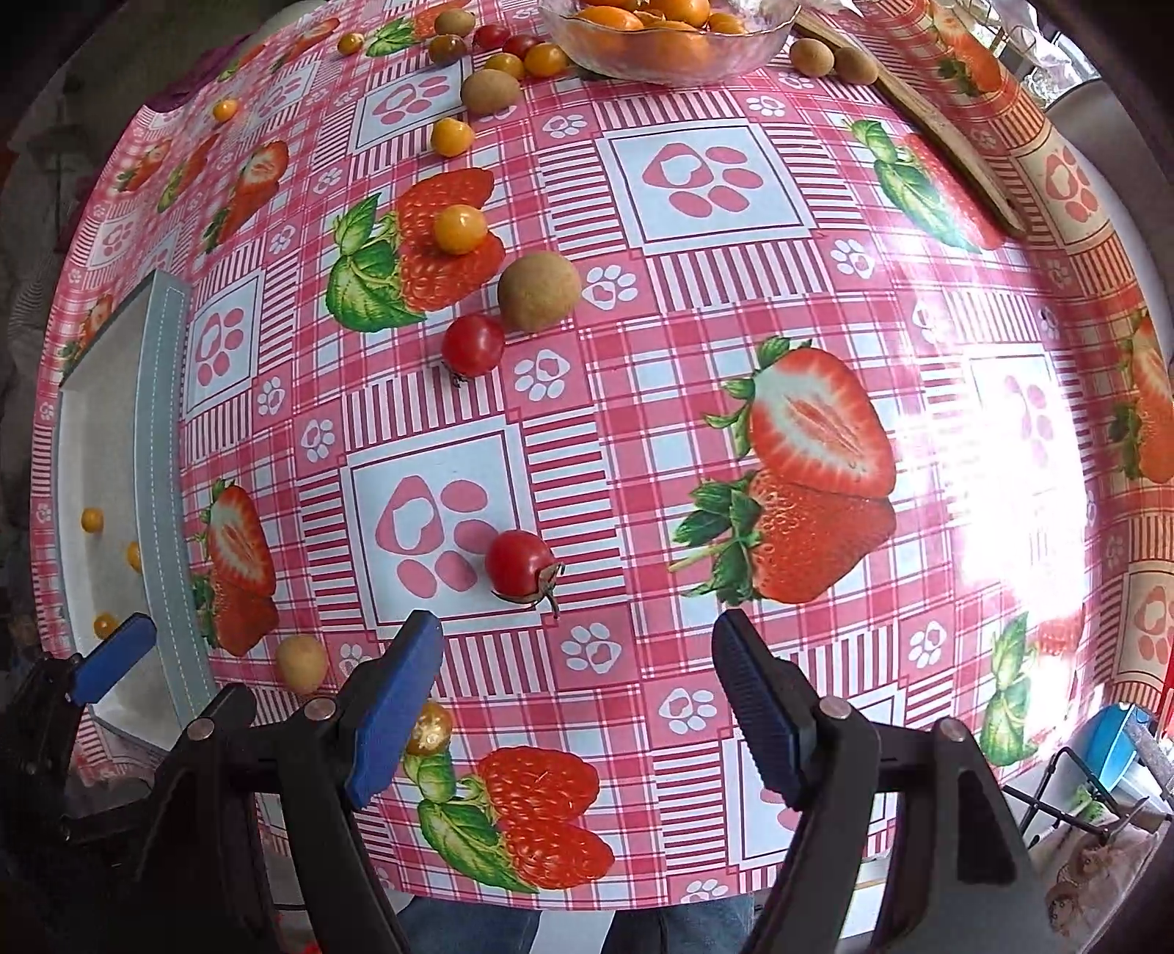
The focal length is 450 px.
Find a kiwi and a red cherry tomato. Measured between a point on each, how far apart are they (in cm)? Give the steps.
Kiwi: pixel (539, 290), depth ≈ 13.0 cm
Red cherry tomato: pixel (519, 563), depth ≈ 13.4 cm
Offset in the image plane ≈ 8.4 cm
Depth offset = 13.4 − 13.0 = 0.4 cm
Straight-line distance = √(offset in the image plane² + depth offset²) = √(8.4² + 0.4²) = 8.4 cm
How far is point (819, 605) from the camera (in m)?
0.14
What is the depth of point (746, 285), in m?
0.14
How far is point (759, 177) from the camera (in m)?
0.14
